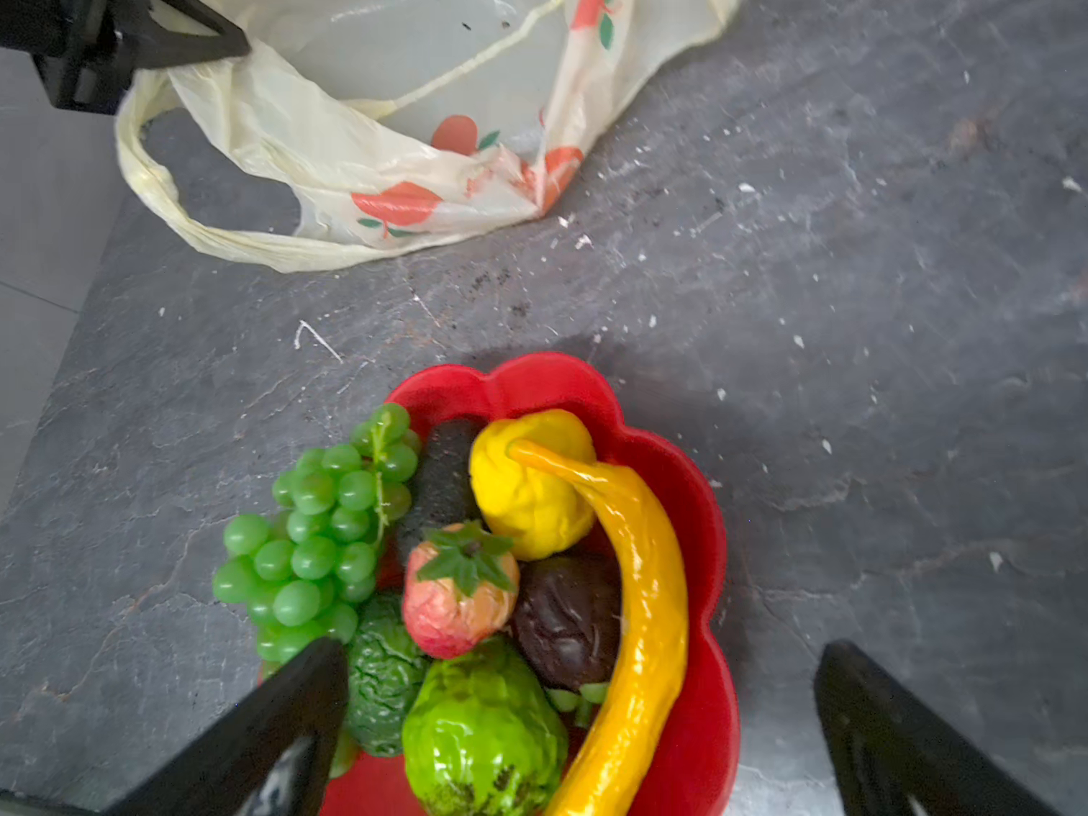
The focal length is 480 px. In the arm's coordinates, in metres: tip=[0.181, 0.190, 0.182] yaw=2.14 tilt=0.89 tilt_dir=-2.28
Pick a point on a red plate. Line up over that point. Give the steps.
Red plate: at (688, 784)
Spot straight below the gripper: (672, 624)
Gap right in the image ≈ -0.001 m
Gap up in the image ≈ -0.056 m
Image right, in the arm's axes = (cos(yaw), sin(yaw)) = (cos(2.14), sin(2.14)) = (-0.539, 0.842)
Image up, in the arm's axes = (-sin(yaw), cos(yaw)) = (-0.842, -0.539)
Move = gap right × image right + gap up × image up = -0.001 × (-0.539, 0.842) + (-0.056) × (-0.842, -0.539) = (0.048, 0.029) m
New position = tip + move = (0.181, 0.190) + (0.048, 0.029) = (0.229, 0.219) m
Distance to move = √(0.048² + 0.029²) = 0.056 m
Lined up to begin with (within 0.02 m)? 0.056 ≥ 0.02, so no
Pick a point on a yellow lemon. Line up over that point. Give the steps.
Yellow lemon: at (535, 508)
Spot straight below the gripper: (672, 624)
Gap right in the image ≈ -0.062 m
Gap up in the image ≈ 0.046 m
Image right, in the arm's axes = (cos(yaw), sin(yaw)) = (cos(2.14), sin(2.14)) = (-0.539, 0.842)
Image up, in the arm's axes = (-sin(yaw), cos(yaw)) = (-0.842, -0.539)
Move = gap right × image right + gap up × image up = -0.062 × (-0.539, 0.842) + 0.046 × (-0.842, -0.539) = (-0.005, -0.077) m
New position = tip + move = (0.181, 0.190) + (-0.005, -0.077) = (0.176, 0.113) m
Distance to move = √((-0.005)² + (-0.077)²) = 0.077 m
Lined up to begin with (within 0.02 m)? 0.077 ≥ 0.02, so no
